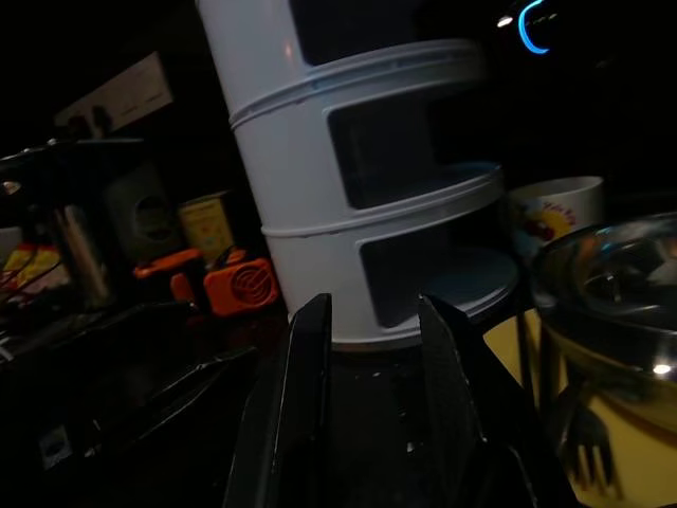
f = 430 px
Seen from the camera, the spot at pixel (255,291) lies at a depth of 52.1 cm.
The picture puts the spot at pixel (264,232) at a depth of 39.1 cm.
The nearer to the camera, of the spot at pixel (404,97) and the spot at pixel (450,417), is the spot at pixel (450,417).
From the lens, the spot at pixel (616,429) is about 19.7 cm away.
